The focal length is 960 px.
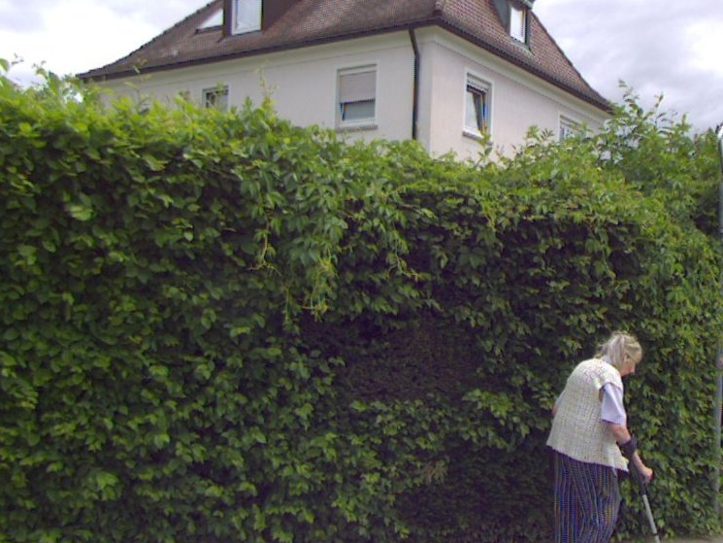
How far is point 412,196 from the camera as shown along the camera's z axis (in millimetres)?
5810

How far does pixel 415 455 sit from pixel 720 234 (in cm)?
328

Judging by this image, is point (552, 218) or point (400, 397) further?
point (552, 218)

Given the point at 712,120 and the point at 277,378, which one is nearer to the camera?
the point at 277,378

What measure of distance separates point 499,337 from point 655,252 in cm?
141

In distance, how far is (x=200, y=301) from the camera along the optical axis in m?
5.30

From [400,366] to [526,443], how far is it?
114 centimetres

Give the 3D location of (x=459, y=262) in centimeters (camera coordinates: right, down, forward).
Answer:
(61, -5, 597)

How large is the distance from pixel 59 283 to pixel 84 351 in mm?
357

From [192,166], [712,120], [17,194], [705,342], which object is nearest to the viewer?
[17,194]

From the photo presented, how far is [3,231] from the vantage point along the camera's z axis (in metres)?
4.80

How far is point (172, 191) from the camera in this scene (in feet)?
17.1

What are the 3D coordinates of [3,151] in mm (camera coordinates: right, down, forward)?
(-1705, -545, 4741)

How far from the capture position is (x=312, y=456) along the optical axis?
5.60 meters

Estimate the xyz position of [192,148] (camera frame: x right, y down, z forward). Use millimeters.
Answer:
(-853, -594, 4983)

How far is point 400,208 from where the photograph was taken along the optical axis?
18.8 feet

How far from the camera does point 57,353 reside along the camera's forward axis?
4.94 metres

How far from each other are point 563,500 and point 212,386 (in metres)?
2.18

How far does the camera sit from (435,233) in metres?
5.96

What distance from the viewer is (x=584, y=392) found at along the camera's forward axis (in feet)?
18.0

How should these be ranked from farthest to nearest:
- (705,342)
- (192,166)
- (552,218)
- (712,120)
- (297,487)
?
(705,342)
(712,120)
(552,218)
(297,487)
(192,166)

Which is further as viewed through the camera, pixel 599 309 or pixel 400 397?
pixel 599 309

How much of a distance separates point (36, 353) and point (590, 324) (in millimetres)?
3621
